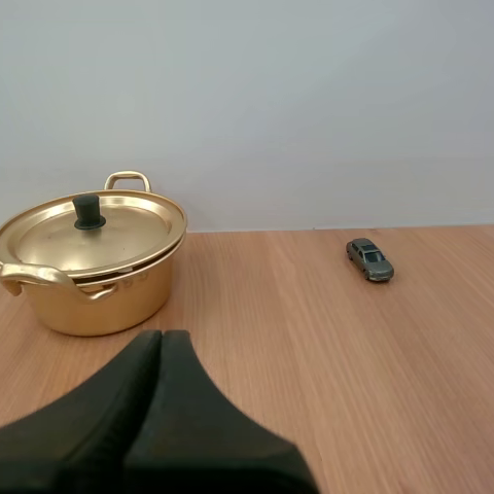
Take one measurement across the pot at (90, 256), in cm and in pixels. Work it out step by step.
True size: about 12.5 cm
Edges: (71, 196), (127, 328)
Apparent size = sqrt((127 - 71)^2 + (328 - 196)^2) = 143 px
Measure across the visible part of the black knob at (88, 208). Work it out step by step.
True size: about 3.1 cm
Edges: (88, 194), (90, 228)
Apparent size = sqrt((90 - 88)^2 + (228 - 194)^2) = 34 px
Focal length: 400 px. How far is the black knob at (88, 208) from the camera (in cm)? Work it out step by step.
Distance = focal length * true size / apparent size = 400 * 3.1 / 34 = 36.5 cm
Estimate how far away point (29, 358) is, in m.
0.322
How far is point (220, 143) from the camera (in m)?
0.454
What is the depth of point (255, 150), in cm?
45.7
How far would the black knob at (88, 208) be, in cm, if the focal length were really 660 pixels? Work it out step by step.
Distance = focal length * true size / apparent size = 660 * 3.1 / 34 = 60.2 cm
